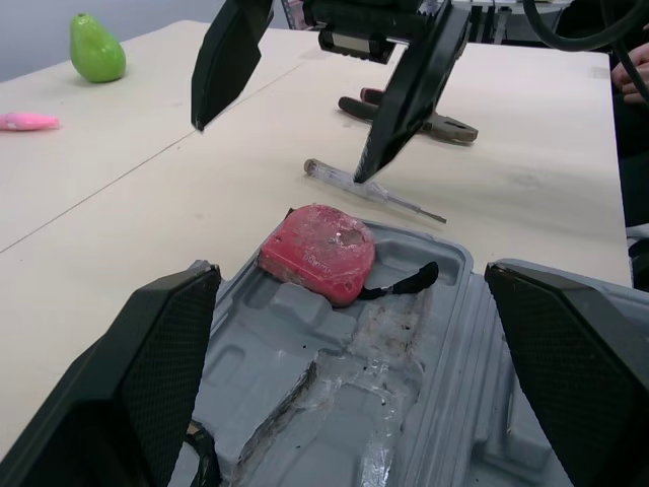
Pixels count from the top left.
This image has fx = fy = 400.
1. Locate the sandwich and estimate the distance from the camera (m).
I'd need a view that shows the sandwich, and this one doesn't.
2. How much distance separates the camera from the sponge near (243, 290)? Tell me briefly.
No sponge in view, so I can't say.
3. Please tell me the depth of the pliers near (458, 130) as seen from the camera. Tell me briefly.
The distance from the camera to the pliers near (458, 130) is 0.363 m.
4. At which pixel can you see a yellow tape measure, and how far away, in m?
I can't see the yellow tape measure here.
